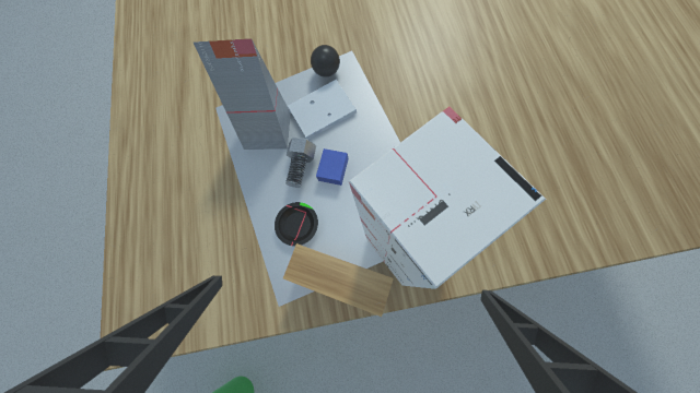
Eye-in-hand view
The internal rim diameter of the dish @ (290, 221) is 43 mm.
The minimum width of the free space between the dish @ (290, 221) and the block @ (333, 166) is 34 mm.
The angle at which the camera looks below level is 73 degrees.
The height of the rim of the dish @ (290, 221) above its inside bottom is 7 mm.
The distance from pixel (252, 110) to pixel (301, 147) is 71 mm.
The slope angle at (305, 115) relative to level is 0 degrees.
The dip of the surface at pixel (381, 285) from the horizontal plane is 0 degrees.
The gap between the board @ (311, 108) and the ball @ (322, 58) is 7 mm.
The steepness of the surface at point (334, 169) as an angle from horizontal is 0 degrees.
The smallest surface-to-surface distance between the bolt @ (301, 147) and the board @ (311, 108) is 12 mm.
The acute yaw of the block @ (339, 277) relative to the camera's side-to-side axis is 20 degrees.
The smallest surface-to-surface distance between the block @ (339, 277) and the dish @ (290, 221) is 5 mm.
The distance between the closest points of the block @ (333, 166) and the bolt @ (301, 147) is 9 mm.
